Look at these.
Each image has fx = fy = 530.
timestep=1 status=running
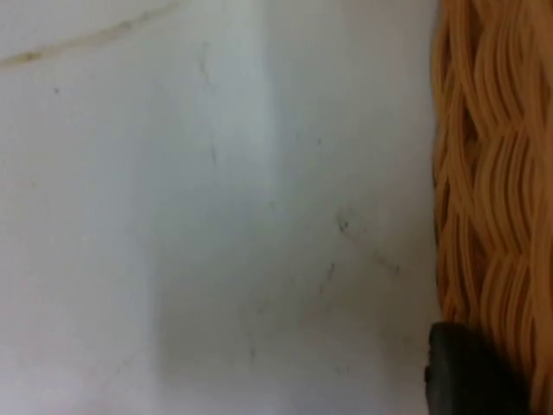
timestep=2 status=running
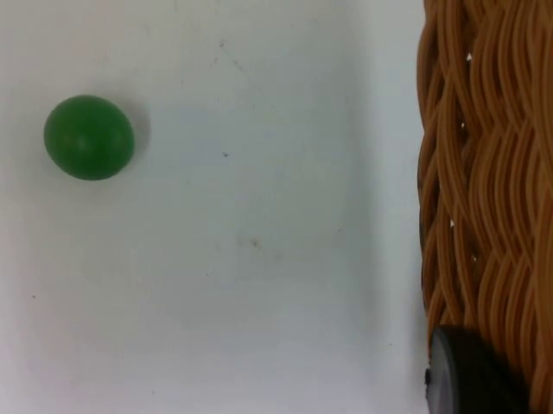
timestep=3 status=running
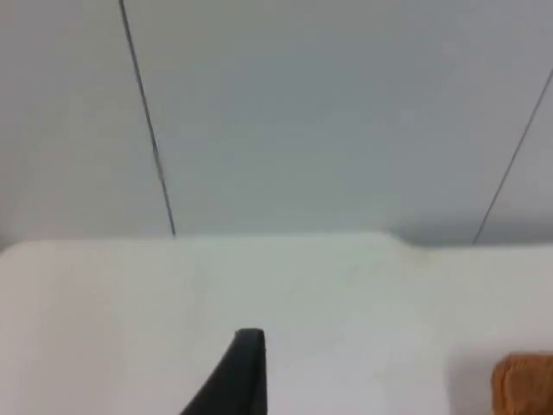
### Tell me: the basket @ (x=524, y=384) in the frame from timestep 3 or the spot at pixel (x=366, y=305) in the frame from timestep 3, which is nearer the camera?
the basket @ (x=524, y=384) in the frame from timestep 3

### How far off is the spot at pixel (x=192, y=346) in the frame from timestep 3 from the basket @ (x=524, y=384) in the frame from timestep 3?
0.327 m

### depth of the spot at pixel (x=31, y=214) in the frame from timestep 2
0.284 m

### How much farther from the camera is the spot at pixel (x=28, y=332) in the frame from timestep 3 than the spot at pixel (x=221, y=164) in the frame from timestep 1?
0.461 m

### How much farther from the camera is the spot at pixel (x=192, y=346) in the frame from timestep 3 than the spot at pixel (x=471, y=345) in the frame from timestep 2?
0.442 m

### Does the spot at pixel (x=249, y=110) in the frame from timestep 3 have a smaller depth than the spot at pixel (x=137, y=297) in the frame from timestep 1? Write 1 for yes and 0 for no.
0

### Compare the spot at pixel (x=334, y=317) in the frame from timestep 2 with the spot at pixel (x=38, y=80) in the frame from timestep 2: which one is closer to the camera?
the spot at pixel (x=38, y=80) in the frame from timestep 2

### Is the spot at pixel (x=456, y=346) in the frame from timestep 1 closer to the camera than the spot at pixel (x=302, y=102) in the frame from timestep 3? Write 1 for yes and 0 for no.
1

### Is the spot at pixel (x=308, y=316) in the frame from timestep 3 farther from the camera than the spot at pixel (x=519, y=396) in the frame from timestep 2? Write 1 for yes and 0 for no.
1

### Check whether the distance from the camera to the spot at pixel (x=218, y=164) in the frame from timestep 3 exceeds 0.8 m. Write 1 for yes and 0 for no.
0

